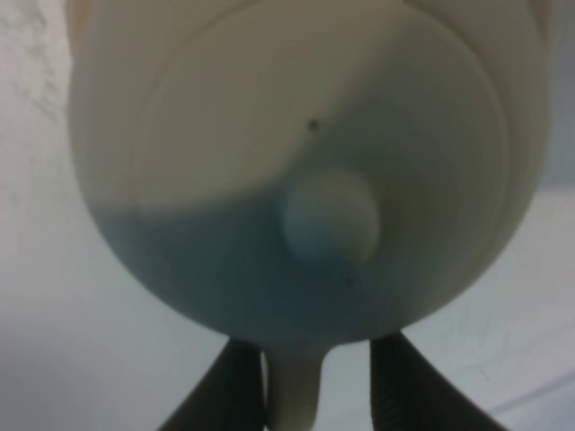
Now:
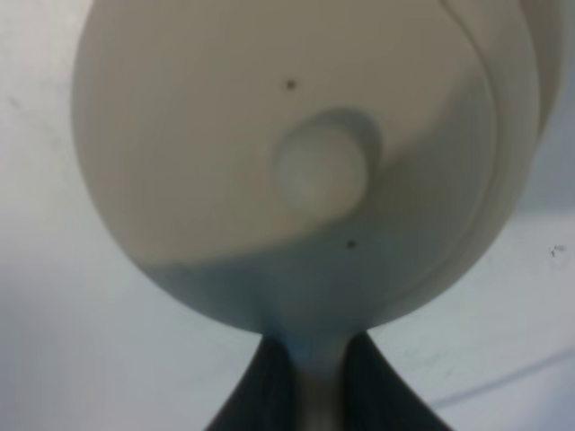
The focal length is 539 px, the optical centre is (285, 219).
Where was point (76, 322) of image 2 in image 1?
[102, 373]
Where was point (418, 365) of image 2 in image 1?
[474, 345]
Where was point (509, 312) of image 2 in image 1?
[565, 268]
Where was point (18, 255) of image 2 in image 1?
[23, 321]
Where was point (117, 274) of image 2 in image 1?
[125, 318]
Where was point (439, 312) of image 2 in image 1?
[483, 285]
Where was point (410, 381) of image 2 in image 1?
[470, 362]
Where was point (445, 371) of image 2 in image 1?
[507, 345]
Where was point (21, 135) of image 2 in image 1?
out of view
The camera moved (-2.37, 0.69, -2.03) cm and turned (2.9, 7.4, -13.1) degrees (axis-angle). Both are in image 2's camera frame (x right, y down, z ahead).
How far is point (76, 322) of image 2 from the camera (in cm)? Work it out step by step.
Match in image 1: (102, 373)
Lens distortion: small
With the camera's turn undone = (102, 373) rotated by (-2.9, -7.4, 13.1) degrees = (-19, 355)
Shift in x = -19 − 76 = -95 px
Pixels from centre = -19 − 285 = -304 px
Depth = (focal length × move right − pixels from centre × move ahead) ÷ shift = (539 × (-2.37) − (-304) × (-2.03)) ÷ (-95) = (-1277.43 − 617.12) ÷ (-95) = -1894.55 ÷ (-95) = 19.9 cm
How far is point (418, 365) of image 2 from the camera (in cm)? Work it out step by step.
Match in image 1: (474, 345)
Lens distortion: small
With the camera's turn undone = (474, 345) rotated by (-2.9, -7.4, 13.1) degrees = (366, 401)
Shift in x = 366 − 418 = -52 px
Pixels from centre = 366 − 285 = 81 px
Depth = (focal length × move right − pixels from centre × move ahead) ÷ shift = (539 × (-2.37) − 81 × (-2.03)) ÷ (-52) = (-1277.43 − (-164.43)) ÷ (-52) = -1113 ÷ (-52) = 21.4 cm
